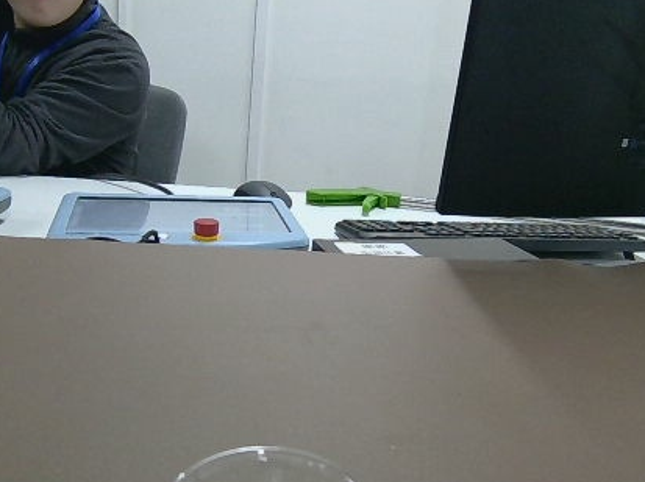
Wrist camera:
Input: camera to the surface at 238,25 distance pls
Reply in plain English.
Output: The depth of the surface at 238,25 is 92.4 in.
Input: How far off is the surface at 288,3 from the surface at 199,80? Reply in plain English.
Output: The distance from the surface at 199,80 to the surface at 288,3 is 14.8 in.
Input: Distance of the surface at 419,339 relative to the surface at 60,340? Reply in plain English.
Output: Measured in 3D, the distance from the surface at 60,340 to the surface at 419,339 is 8.0 in.
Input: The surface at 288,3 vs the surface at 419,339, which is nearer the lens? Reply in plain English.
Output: Of the surface at 288,3 and the surface at 419,339, the camera is closer to the surface at 419,339.
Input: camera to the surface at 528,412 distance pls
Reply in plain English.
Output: The surface at 528,412 sits 13.8 in from the camera.
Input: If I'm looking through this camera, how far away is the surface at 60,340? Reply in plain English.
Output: The surface at 60,340 is at a depth of 15.1 in.
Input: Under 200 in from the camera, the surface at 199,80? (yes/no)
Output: yes
